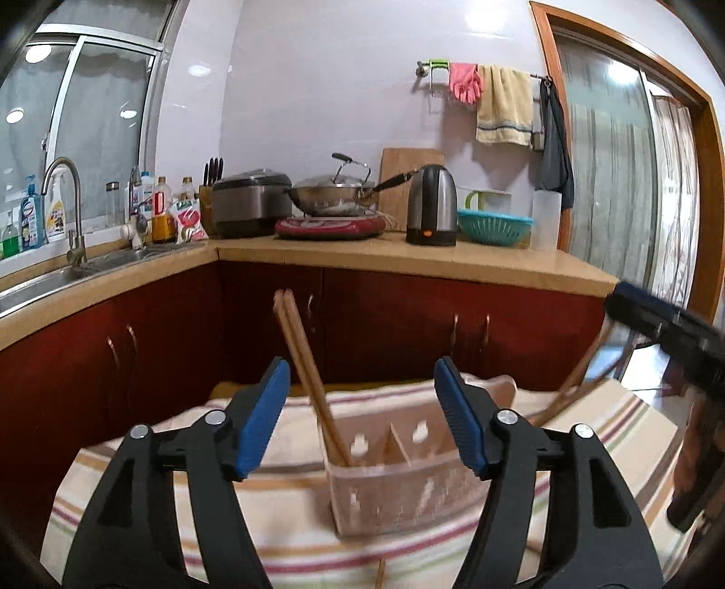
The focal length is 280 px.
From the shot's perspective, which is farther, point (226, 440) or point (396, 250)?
point (396, 250)

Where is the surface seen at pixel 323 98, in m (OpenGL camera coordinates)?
(-0.187, 0.899, -1.062)

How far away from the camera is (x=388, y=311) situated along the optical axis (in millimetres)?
645

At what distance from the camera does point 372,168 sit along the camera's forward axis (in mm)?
1101

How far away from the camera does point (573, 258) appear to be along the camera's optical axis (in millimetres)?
749

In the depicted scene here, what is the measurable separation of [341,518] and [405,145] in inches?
46.73

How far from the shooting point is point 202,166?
1.20 metres

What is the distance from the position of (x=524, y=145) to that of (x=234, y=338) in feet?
4.13

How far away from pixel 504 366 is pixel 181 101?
5.676 ft

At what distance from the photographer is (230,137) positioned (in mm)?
1245

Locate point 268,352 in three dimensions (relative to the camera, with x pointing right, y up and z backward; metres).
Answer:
(-0.291, -0.181, -0.805)

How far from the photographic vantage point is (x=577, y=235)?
112.5 centimetres

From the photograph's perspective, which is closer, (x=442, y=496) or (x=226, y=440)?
(x=226, y=440)

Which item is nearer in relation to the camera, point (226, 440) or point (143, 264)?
point (226, 440)

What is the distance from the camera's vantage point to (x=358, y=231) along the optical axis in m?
0.78

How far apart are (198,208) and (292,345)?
1018 millimetres

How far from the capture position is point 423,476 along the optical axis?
0.16m

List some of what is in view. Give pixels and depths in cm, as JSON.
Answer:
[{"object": "pink perforated utensil caddy", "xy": [399, 494], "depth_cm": 16.7}, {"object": "striped cloth", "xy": [282, 511], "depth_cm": 22.2}]
